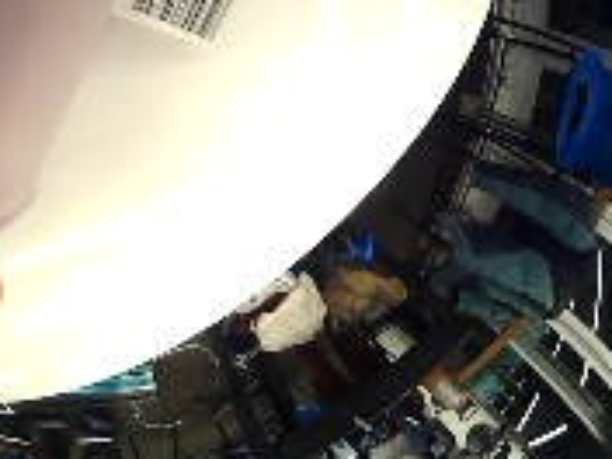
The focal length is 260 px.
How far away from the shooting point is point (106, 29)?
0.054 metres

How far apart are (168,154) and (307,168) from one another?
0.234 feet

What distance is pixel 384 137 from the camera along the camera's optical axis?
0.156m

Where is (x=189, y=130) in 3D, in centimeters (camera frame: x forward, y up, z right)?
(9.2, 3.9, -4.6)

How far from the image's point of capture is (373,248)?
3.458 ft

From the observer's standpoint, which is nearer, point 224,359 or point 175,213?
point 175,213

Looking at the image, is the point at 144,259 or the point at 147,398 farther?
the point at 147,398

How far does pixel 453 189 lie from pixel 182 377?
7.768 feet

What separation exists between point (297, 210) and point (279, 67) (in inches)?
3.07

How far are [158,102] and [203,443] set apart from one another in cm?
392.2

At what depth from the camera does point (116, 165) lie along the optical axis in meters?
0.083

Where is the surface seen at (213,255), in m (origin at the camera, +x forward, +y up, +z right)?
(0.135, -0.015, -0.050)

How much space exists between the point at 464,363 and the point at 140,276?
2.892m

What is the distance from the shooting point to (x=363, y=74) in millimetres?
122

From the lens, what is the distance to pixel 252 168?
0.118m

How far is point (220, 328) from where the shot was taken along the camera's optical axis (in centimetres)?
104.0

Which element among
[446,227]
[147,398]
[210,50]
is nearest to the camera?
[210,50]

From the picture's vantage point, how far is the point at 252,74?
0.093 meters

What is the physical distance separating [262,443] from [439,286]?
1.045 m

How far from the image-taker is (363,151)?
0.152m

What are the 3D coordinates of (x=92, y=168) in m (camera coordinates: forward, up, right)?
(0.078, 0.023, -0.081)

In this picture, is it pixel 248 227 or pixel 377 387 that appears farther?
pixel 377 387

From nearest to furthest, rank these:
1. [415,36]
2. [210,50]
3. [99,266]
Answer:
[210,50], [99,266], [415,36]
